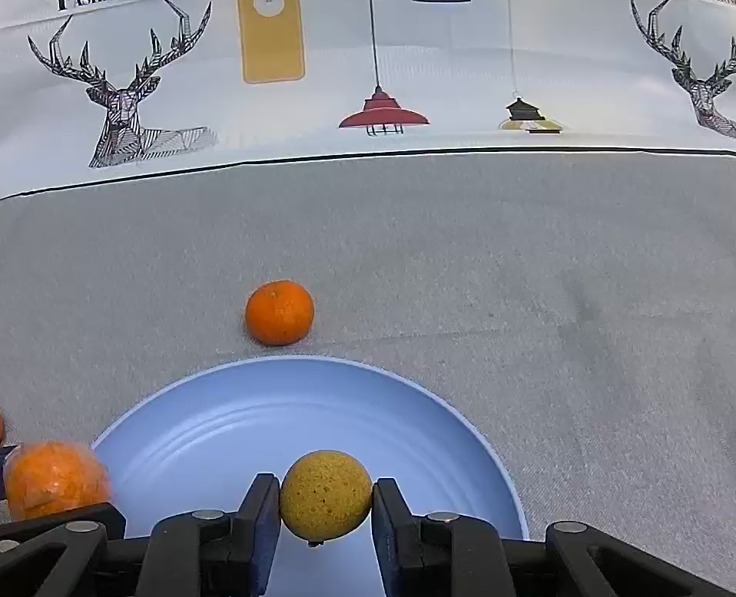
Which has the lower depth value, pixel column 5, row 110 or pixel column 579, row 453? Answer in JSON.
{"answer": "pixel column 579, row 453"}

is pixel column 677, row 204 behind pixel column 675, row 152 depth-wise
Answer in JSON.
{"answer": false}

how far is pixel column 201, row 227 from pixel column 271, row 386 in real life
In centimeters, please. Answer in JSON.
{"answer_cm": 17.6}

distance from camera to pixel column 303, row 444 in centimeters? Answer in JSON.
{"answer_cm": 26.2}

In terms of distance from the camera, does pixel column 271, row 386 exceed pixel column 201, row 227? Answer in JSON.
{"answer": false}

